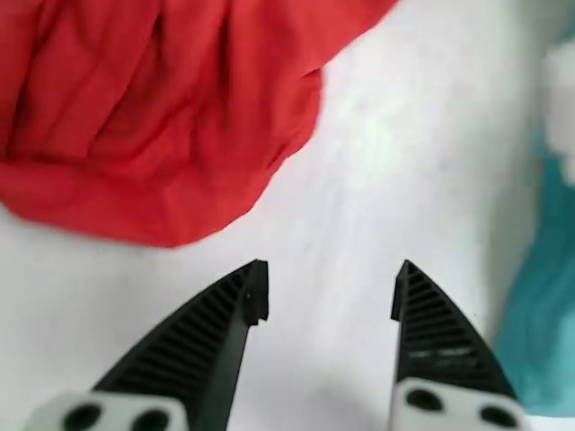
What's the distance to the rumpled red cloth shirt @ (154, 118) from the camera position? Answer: 20.0 cm.
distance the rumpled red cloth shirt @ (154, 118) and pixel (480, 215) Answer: ~17.0 cm
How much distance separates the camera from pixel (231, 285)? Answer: Pixel (231, 285) sits about 11.7 cm away.
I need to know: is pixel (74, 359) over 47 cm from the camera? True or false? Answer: False.
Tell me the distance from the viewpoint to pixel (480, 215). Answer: I'd say 20.7 cm.
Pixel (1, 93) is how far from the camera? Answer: 17.9 cm or so.
